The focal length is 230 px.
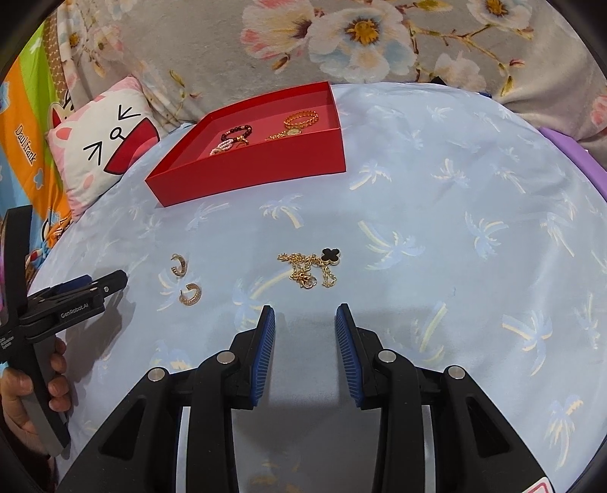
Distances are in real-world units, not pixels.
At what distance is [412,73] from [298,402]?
0.585 m

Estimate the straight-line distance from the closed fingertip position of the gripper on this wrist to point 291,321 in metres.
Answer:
0.011

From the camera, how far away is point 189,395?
0.204ft

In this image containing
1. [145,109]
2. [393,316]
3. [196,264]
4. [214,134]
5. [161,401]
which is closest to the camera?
[161,401]

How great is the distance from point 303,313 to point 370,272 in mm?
50

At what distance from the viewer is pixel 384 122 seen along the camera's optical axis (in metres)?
0.277

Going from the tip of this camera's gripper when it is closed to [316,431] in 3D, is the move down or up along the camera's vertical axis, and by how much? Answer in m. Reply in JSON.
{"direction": "down", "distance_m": 0.049}

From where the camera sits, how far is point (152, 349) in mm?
136

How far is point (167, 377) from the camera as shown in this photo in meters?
0.063

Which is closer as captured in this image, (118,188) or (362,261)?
(362,261)

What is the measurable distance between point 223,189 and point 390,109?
0.906 ft

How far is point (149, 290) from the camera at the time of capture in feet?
0.575

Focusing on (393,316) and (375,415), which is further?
(393,316)

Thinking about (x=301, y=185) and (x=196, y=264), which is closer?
(x=196, y=264)

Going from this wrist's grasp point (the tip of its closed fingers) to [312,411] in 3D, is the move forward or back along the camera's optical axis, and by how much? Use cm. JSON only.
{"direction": "back", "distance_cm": 3.1}

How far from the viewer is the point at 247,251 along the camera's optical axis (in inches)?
7.10

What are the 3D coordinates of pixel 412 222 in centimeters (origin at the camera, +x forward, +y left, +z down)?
(16.5, -8.2, -2.5)

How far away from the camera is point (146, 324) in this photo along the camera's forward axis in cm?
15.2

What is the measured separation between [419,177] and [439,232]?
2.96 inches

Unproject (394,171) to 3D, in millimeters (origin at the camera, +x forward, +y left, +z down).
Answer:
(212, -89, -83)

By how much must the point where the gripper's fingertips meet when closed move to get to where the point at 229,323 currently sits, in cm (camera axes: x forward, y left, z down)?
(1.2, 5.0, 0.7)

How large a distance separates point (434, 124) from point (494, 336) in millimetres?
300

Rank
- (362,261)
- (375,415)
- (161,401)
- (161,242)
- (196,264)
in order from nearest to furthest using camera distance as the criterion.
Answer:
1. (161,401)
2. (375,415)
3. (362,261)
4. (196,264)
5. (161,242)

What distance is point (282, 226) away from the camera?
0.192 meters

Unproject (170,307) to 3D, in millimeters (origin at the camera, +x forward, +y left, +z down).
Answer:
(158, 104, 41)

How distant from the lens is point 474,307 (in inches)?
4.40

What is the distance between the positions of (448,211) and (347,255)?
3.78 inches
